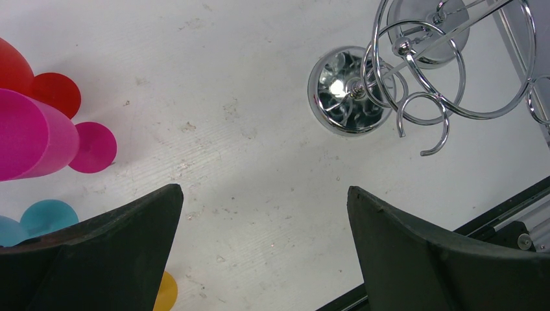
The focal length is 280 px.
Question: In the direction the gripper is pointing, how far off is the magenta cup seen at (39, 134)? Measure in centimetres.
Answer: 9.0cm

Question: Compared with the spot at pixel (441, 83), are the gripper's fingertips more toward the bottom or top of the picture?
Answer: bottom

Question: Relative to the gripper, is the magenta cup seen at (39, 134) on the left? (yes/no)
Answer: yes

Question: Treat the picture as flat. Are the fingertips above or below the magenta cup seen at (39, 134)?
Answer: below

